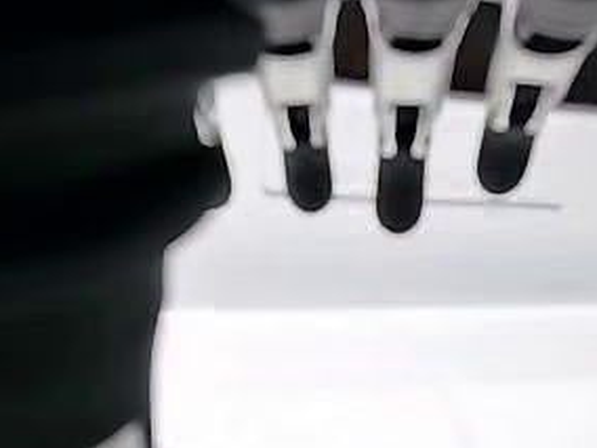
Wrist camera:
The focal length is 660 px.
estimated depth of the surface at column 141, row 421: 74mm
distance camera to the surface at column 97, row 392: 65mm
depth reading for the surface at column 106, row 32: 53mm
depth of the surface at column 385, row 385: 320mm
the surface at column 268, row 291 vs the surface at column 125, row 299 nearer: The surface at column 125, row 299
